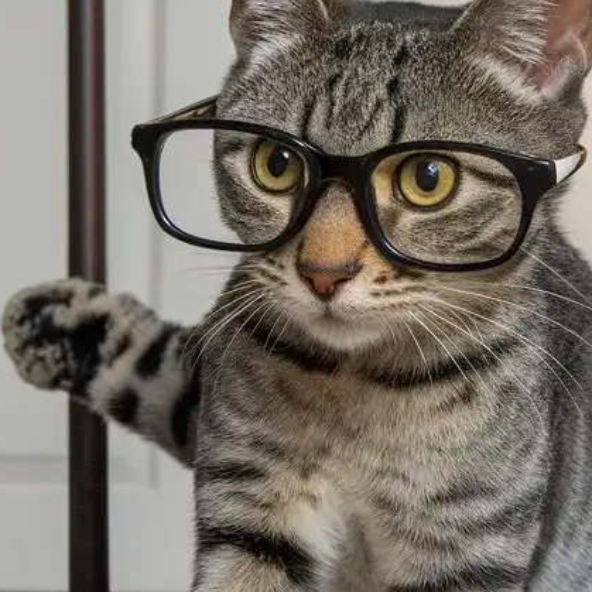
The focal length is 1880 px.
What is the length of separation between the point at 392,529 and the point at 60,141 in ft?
6.18

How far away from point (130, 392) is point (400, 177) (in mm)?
318

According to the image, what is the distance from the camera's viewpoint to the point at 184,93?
301 cm

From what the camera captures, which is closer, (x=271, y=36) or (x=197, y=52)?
(x=271, y=36)

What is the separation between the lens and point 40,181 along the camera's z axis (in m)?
3.00

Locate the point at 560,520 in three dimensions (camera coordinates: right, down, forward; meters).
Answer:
(0.20, 0.17, 1.42)

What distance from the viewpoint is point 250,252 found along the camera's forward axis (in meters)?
1.15

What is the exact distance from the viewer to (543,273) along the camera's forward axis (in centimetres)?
132

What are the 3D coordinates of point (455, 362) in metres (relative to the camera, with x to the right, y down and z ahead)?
(0.10, 0.04, 1.21)

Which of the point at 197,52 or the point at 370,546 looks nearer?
the point at 370,546

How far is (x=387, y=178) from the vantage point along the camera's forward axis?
3.66 feet

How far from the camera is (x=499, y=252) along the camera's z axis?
1154 millimetres

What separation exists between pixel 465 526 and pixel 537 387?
0.12 m

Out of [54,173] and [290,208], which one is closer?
[290,208]

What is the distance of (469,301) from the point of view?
1.18 m

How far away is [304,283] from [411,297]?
0.22 feet

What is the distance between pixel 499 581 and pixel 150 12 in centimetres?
195

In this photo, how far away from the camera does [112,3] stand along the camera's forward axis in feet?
9.90

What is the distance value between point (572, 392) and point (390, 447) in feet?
0.89

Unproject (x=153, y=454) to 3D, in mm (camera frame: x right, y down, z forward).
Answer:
(-225, 249, 2957)

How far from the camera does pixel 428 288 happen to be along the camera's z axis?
3.72 ft
